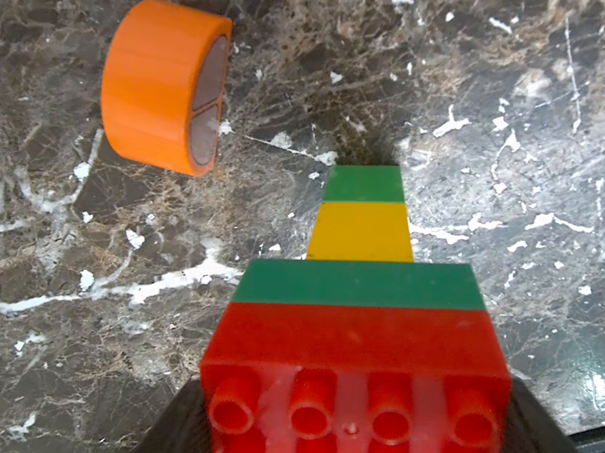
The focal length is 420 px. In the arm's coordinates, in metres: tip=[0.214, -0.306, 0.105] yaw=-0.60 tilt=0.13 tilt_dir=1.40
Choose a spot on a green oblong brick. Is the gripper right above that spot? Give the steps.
Green oblong brick: pixel (278, 281)
Going straight down, the gripper lands at: (350, 405)
Error right in the image ≈ -0.020 m
Error up in the image ≈ 0.017 m
Image right, in the arm's axes = (cos(yaw), sin(yaw)) = (cos(-0.60), sin(-0.60)) = (0.825, -0.565)
Image up, in the arm's axes = (-sin(yaw), cos(yaw)) = (0.565, 0.825)
Move = error right × image right + error up × image up = -0.020 × (0.825, -0.565) + 0.017 × (0.565, 0.825) = (-0.007, 0.025) m
Target = tip + move = (0.214, -0.306) + (-0.007, 0.025) = (0.207, -0.281) m
Distance to move = √((-0.007)² + 0.025²) = 0.026 m
Lined up (within 0.02 m)? 0.026 ≥ 0.02, so no
